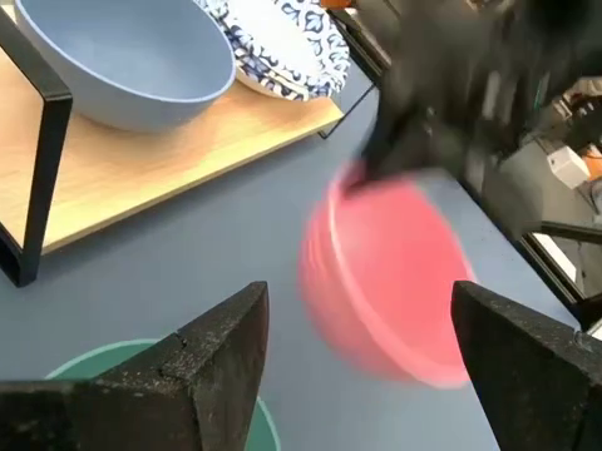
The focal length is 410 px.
Depth to the point at column 10, row 287, please. -> 27.6cm.
depth of the point at column 395, row 221 -> 30.9cm.
I'd like the distance from the camera to the point at column 89, row 93. -> 26.7cm.
